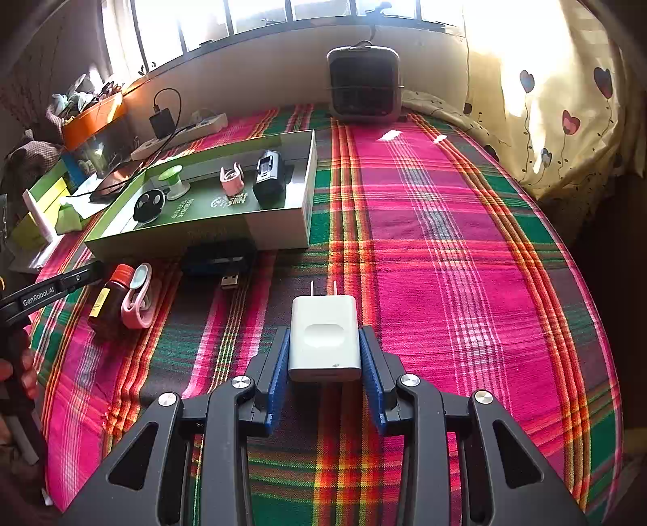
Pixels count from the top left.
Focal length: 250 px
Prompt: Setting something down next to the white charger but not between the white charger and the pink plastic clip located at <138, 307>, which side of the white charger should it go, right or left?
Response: Right.

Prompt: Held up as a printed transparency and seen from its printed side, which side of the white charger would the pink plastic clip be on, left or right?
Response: Left.

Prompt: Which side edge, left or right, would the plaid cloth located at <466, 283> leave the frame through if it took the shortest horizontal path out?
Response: Right.

